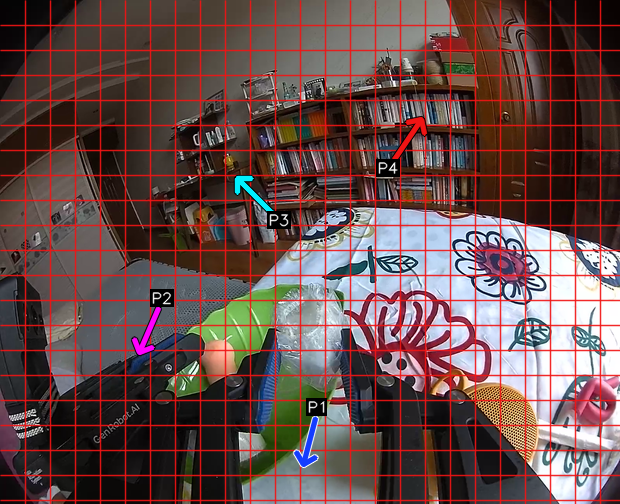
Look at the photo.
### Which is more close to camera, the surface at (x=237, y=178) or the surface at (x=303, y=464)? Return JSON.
{"estimate": "surface at (x=303, y=464)"}

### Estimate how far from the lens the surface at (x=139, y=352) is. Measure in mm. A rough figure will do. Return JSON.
{"estimate_mm": 725}

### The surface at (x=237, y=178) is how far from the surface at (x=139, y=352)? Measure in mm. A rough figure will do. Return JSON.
{"estimate_mm": 1384}

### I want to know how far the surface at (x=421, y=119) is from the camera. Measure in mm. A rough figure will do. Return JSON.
{"estimate_mm": 1066}

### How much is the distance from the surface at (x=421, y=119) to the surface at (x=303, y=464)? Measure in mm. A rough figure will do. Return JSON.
{"estimate_mm": 1533}

